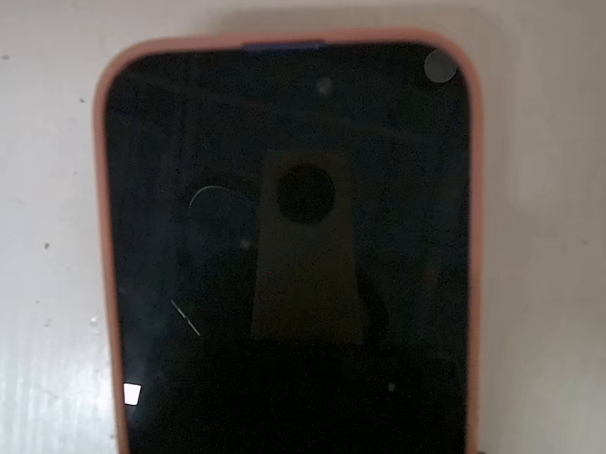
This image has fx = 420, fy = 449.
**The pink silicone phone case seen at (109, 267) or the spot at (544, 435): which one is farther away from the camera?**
spot at (544, 435)

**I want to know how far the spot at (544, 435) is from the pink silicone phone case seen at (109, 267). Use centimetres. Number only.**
11.5

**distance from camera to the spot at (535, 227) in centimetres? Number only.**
10.6

